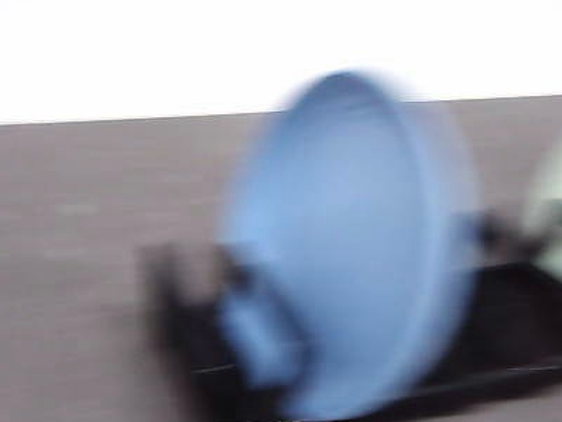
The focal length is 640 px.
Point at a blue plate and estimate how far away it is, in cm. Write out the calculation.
Position in the image: (349, 196)
Endpoints: (344, 416), (351, 73)
Span in pixels = sqrt((351 - 344)^2 + (416 - 73)^2) = 343 px
Real span ≈ 18.3 cm
Depth = focal length * real span / span in pixels = 640 * 18.3 / 343 = 34.1 cm
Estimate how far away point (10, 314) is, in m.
0.483
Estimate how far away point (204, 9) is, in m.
0.722
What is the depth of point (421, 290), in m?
0.289
